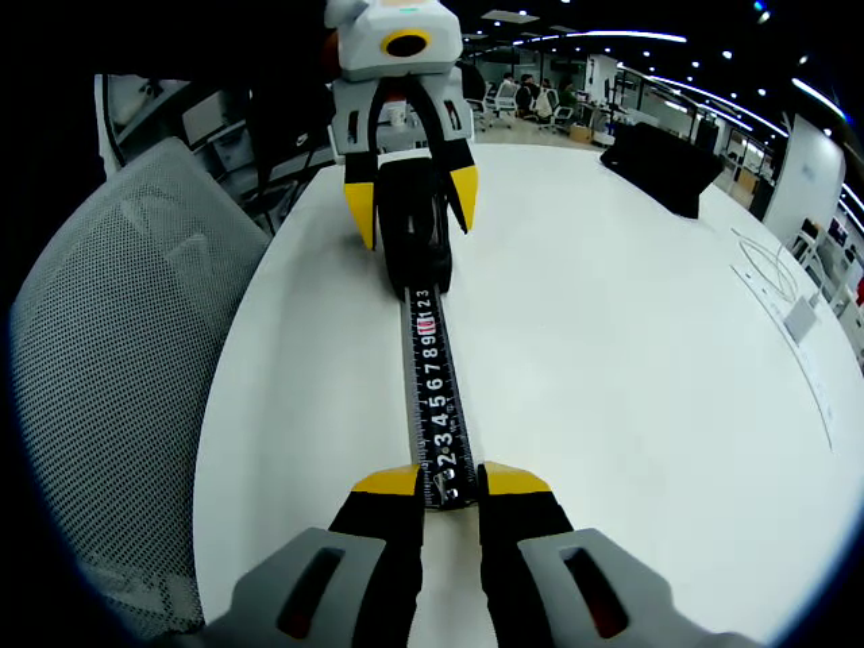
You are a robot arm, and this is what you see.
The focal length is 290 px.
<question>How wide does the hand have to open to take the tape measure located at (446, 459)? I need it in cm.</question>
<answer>2.4</answer>
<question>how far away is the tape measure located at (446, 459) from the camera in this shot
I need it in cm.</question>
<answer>12.0</answer>
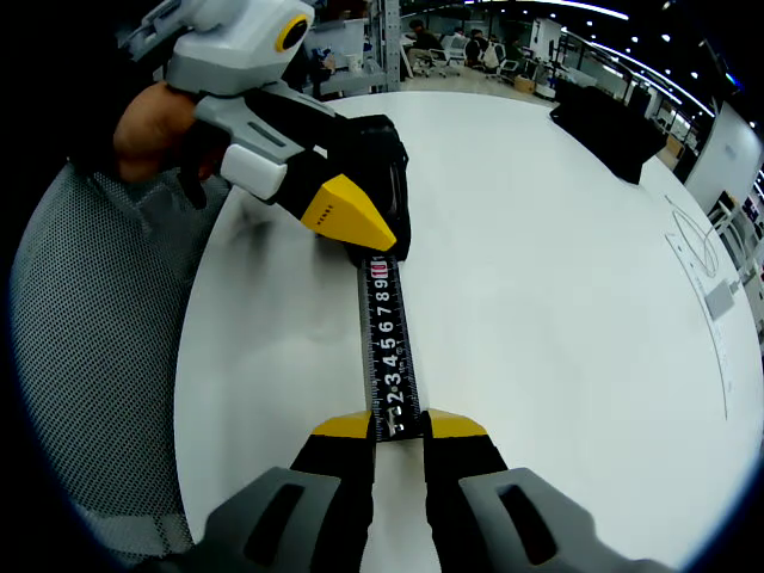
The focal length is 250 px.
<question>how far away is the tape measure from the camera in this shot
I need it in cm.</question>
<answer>12.3</answer>
